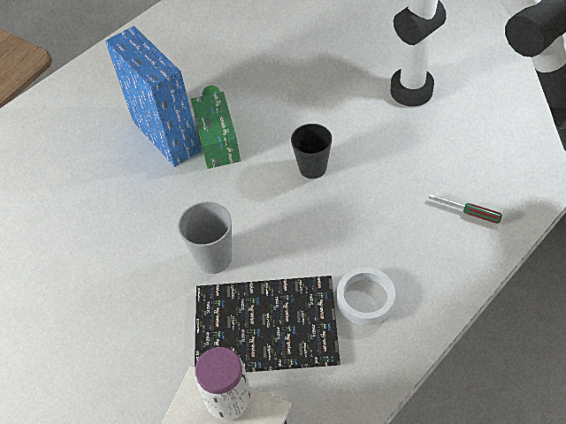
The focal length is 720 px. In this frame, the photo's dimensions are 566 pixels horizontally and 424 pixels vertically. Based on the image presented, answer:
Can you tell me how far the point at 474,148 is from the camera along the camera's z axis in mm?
1395

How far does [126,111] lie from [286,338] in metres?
0.63

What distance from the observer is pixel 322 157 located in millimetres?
1320

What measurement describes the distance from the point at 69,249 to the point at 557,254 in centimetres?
141.9

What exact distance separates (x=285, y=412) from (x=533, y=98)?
0.85 metres

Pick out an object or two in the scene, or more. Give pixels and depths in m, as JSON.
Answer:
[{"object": "jar", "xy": [223, 383], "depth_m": 0.944}, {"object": "screwdriver", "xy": [472, 209], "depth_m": 1.290}, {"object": "book", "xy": [270, 322], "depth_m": 1.195}, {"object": "box", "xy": [154, 94], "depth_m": 1.254}]

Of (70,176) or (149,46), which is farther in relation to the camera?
(70,176)

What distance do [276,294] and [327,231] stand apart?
161 mm

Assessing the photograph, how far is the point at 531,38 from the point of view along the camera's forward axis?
1.03 m

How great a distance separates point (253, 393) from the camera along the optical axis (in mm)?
1051

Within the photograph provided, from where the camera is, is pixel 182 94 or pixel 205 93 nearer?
pixel 182 94

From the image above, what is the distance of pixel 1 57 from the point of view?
204.5cm

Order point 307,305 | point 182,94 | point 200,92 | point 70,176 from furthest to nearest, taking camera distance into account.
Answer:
point 200,92 → point 70,176 → point 182,94 → point 307,305

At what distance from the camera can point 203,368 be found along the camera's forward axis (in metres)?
0.96

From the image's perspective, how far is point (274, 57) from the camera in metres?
1.58

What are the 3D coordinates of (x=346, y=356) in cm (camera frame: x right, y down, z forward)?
(10.2, 23.4, 116.5)

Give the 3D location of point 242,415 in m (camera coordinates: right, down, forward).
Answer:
(-0.057, 0.291, 1.033)

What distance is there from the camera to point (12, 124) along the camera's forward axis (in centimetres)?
150.9
